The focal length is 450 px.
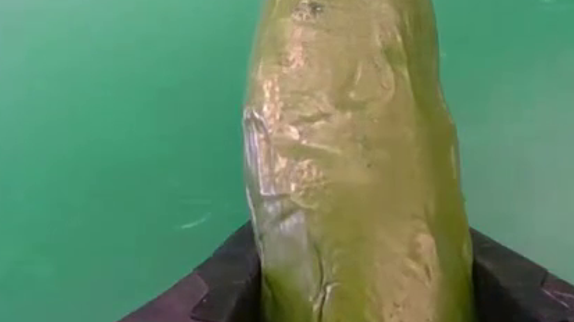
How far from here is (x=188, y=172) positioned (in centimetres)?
19.7

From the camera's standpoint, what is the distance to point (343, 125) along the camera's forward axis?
0.08m

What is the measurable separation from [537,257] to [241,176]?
0.13 meters

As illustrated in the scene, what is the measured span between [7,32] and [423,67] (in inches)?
8.21

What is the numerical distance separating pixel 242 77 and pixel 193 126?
31mm

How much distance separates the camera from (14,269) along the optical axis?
198mm

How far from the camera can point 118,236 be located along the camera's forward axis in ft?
0.64

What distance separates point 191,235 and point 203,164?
1.19 inches

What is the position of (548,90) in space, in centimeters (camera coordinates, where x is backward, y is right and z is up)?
(-18.6, 11.3, 3.0)

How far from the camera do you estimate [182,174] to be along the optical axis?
197 mm

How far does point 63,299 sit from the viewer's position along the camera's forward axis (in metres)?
0.19

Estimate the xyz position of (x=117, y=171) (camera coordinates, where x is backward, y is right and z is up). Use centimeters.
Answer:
(-20.0, -7.3, -0.4)

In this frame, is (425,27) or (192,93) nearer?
(425,27)

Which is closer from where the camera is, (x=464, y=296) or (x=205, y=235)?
(x=464, y=296)

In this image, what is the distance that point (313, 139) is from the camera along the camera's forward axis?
0.256ft

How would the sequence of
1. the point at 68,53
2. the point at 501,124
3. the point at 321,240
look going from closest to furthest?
the point at 321,240
the point at 501,124
the point at 68,53

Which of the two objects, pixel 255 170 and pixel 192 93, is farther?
pixel 192 93

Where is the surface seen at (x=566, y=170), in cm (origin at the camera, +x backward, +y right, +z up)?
(-18.0, 11.7, -0.4)

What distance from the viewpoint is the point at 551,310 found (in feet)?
0.20

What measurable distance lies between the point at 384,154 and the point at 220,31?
149 mm

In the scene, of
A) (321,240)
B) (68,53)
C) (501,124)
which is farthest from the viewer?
(68,53)

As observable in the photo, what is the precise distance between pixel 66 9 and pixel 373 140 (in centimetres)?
19.2

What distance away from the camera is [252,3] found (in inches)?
8.07
